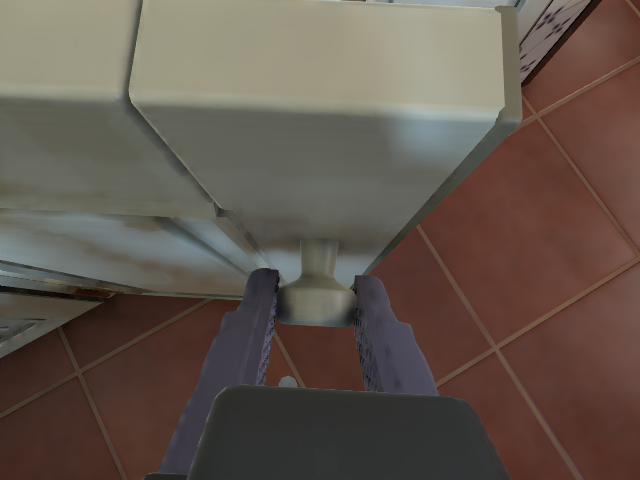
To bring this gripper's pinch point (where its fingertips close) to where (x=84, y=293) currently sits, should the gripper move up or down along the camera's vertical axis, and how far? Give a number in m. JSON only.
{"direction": "down", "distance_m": 0.051}

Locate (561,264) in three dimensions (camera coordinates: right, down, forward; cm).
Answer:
(44.5, 4.5, 74.9)

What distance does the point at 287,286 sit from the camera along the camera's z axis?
0.146m

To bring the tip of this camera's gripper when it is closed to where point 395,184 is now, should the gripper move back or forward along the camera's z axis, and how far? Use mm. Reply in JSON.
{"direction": "back", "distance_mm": 77}

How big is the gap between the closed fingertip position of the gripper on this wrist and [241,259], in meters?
0.116

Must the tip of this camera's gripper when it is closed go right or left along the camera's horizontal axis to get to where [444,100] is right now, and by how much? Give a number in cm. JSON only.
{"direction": "right", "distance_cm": 2.0}

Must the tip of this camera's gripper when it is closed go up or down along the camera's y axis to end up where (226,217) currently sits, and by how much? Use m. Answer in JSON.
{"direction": "up", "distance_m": 0.027}

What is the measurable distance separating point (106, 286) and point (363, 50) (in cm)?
52.3

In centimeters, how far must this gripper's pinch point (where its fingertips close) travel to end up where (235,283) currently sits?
23.4

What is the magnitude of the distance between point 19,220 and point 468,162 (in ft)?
0.549

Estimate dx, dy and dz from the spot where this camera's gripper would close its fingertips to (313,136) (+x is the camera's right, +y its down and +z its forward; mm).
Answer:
(1, -38, -98)

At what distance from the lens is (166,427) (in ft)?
2.261

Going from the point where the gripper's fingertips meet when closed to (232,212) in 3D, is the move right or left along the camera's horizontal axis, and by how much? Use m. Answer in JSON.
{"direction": "left", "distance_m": 0.024}

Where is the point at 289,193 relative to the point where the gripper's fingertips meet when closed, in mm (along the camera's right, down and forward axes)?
(-6, -32, -66)

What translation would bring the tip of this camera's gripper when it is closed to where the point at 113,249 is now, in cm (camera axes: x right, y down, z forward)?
(-10.9, -1.6, 5.2)

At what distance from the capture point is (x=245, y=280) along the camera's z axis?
35.2cm

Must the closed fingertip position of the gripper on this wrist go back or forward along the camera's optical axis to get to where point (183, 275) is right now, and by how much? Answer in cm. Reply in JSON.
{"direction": "forward", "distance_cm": 17.1}

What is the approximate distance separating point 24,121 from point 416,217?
9.1 centimetres

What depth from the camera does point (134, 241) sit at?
0.191 metres

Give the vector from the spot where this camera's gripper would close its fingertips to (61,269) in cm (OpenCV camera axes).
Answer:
(-21.7, 0.4, 17.6)
